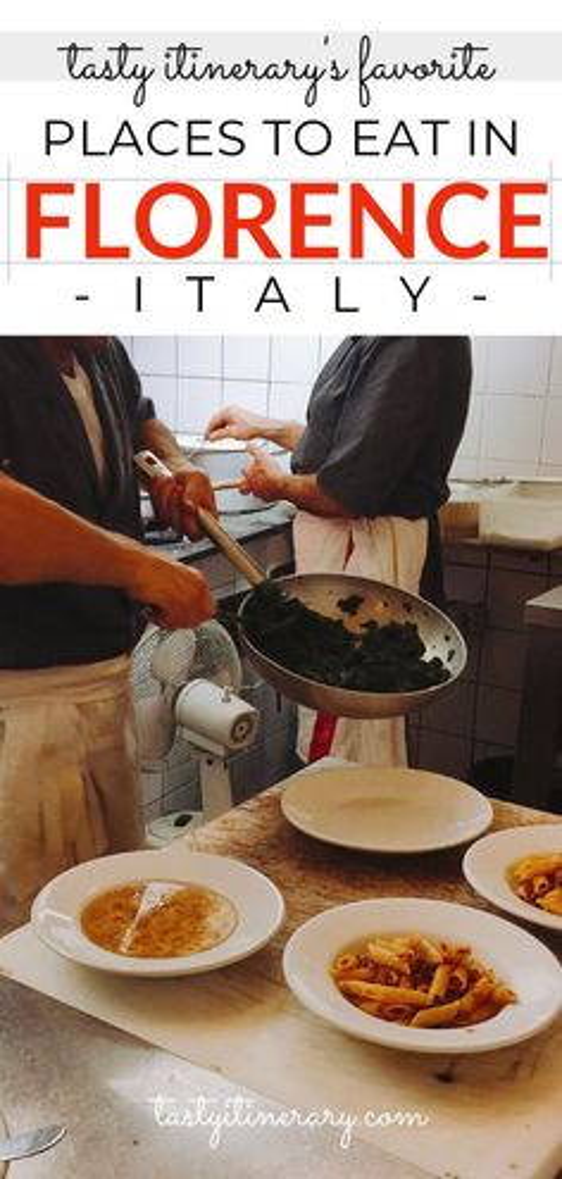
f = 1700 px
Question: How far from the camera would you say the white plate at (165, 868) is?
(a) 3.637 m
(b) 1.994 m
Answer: (b)

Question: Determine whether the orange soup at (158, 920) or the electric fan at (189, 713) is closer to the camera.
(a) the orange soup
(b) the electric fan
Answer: (a)

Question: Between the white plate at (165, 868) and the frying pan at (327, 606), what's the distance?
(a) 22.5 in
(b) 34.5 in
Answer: (a)

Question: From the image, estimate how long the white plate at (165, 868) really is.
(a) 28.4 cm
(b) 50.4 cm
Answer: (a)

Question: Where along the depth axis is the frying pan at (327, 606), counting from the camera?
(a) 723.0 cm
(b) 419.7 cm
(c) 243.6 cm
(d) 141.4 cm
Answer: (c)

